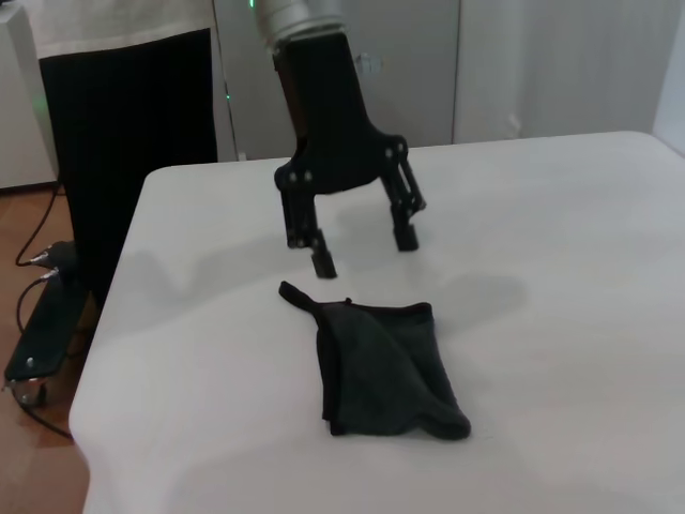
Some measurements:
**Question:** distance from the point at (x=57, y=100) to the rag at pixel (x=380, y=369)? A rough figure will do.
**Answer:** 792 millimetres

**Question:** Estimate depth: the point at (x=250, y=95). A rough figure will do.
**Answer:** 1657 millimetres

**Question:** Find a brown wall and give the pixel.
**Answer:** Not found

